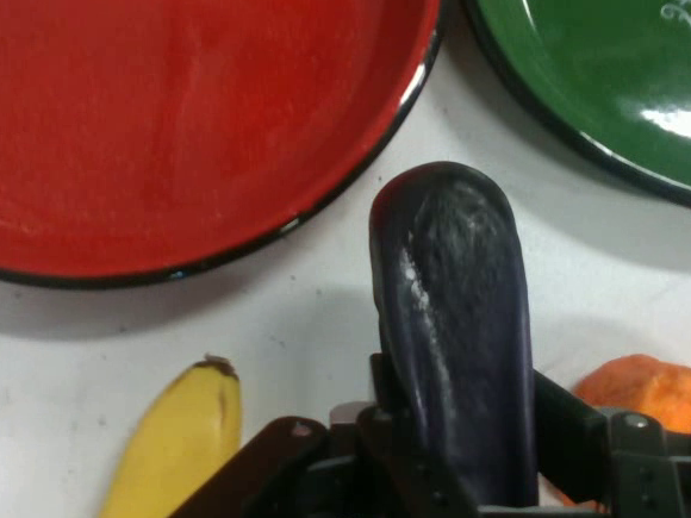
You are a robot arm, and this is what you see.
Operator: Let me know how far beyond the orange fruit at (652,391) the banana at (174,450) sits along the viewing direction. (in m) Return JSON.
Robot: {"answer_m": 0.031}
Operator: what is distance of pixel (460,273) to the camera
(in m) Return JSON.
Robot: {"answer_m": 0.153}
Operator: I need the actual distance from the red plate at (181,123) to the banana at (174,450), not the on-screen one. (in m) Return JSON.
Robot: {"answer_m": 0.121}
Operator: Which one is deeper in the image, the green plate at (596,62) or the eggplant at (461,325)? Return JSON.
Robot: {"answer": "green plate"}
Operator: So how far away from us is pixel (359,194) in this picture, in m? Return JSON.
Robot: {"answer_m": 0.270}
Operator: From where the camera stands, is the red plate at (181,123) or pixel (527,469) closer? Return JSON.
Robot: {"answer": "pixel (527,469)"}
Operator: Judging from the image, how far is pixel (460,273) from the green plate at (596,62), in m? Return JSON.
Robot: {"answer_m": 0.159}
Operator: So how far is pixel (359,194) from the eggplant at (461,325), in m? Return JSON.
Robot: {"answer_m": 0.127}
